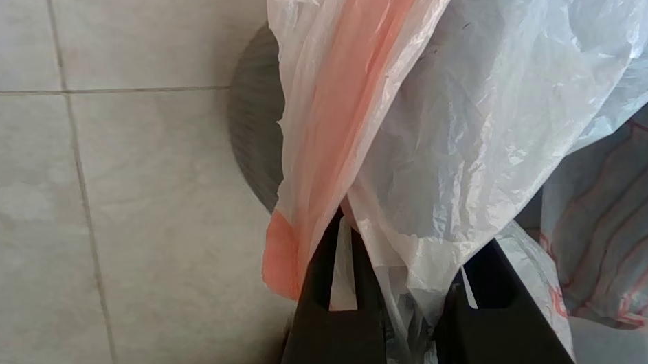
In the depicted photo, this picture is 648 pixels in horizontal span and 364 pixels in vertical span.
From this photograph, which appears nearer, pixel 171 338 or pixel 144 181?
pixel 144 181

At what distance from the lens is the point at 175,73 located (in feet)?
1.337

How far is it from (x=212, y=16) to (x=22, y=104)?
0.547 feet

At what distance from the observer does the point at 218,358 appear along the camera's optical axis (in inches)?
20.82

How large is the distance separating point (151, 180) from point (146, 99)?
0.246ft

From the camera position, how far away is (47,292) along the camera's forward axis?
1.372 feet

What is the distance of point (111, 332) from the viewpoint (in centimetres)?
45.8

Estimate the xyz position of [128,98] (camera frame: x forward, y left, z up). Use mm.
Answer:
(397, 167, 71)

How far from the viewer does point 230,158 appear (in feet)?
1.503

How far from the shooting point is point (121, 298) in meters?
0.451

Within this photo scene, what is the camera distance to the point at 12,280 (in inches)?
15.80

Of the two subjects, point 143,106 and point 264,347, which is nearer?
point 143,106

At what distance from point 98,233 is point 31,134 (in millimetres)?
102

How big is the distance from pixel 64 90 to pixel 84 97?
0.015 meters

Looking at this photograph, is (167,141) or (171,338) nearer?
(167,141)

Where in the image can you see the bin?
(254, 142)

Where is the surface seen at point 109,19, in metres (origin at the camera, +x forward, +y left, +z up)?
(0.373, 0.171, 0.130)

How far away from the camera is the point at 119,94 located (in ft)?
1.289
